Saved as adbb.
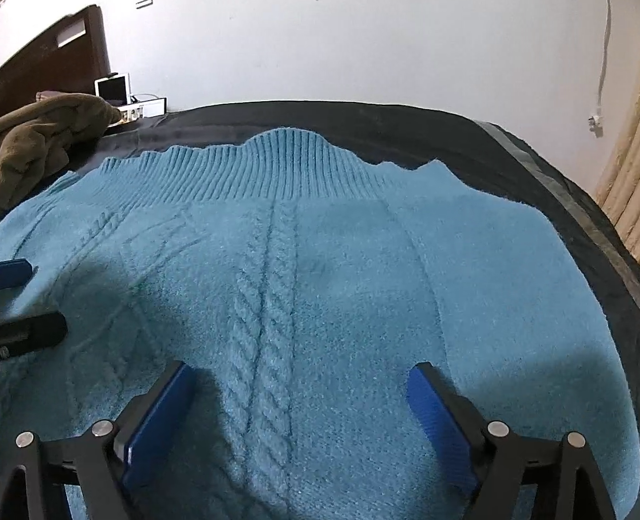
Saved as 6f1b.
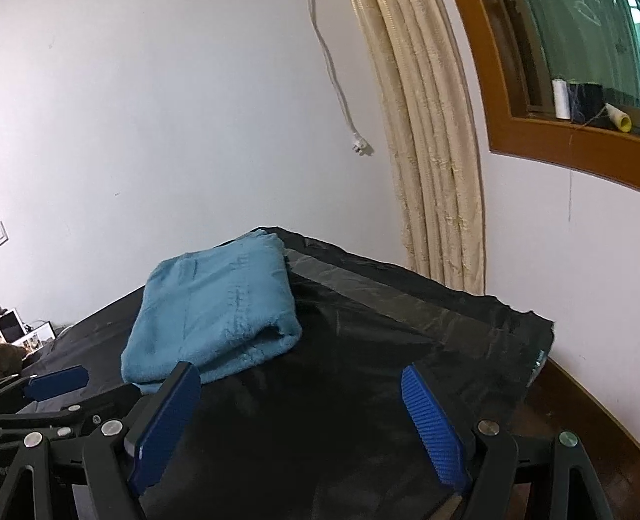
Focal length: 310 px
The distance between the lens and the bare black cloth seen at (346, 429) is 220 millimetres.
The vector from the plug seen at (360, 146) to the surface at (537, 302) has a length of 864 millimetres.
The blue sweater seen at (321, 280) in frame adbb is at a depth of 146 millimetres.
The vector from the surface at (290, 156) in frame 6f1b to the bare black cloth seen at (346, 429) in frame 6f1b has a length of 984 millimetres.
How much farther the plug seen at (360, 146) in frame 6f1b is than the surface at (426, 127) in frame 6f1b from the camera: 217 millimetres.
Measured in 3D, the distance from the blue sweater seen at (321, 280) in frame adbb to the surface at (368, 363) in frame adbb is 47 millimetres.
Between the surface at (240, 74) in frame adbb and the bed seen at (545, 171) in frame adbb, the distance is 909 millimetres.
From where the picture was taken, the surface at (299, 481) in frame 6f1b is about 183 millimetres away.
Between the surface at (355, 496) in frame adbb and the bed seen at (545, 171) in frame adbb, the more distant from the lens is the bed seen at (545, 171) in frame adbb.
